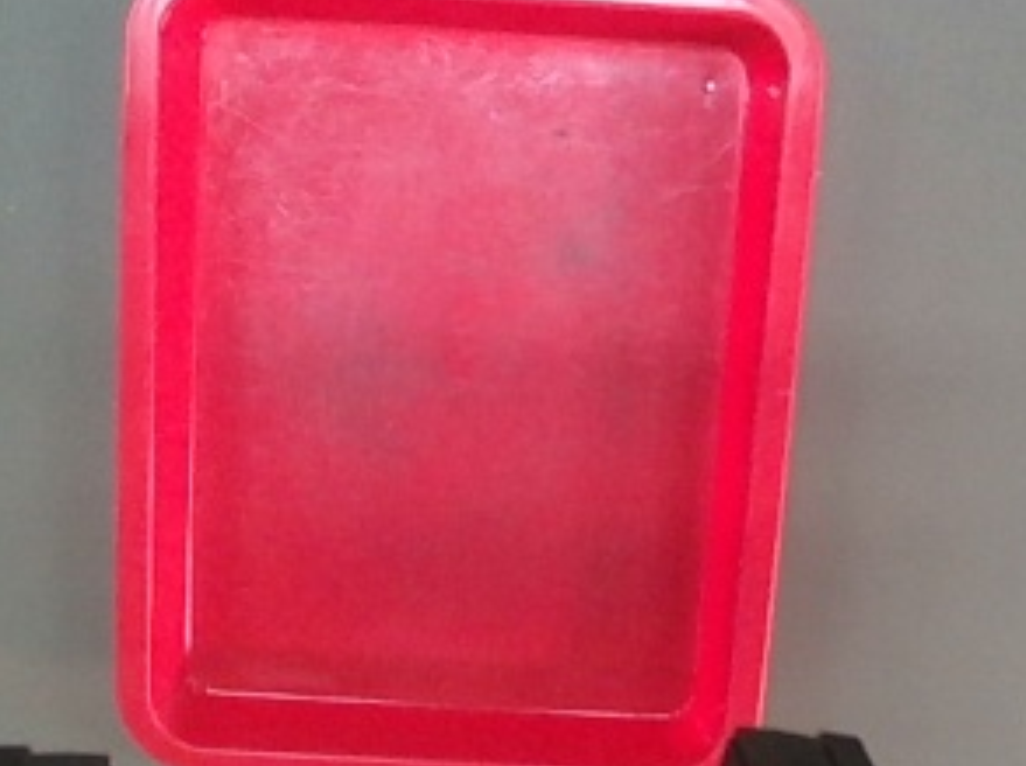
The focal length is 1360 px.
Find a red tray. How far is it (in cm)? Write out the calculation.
Location: (467, 229)
Endpoints: (124, 357), (792, 392)
Span in pixels = √((792 - 124)² + (392 - 357)²) = 669 px
Actual span ≈ 26.3 cm
Depth = focal length × actual span / span in pixels = 1360 × 26.3 / 669 = 53.5 cm
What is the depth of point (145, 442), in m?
0.538
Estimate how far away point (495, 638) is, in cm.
58.0
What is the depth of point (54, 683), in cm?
58.3
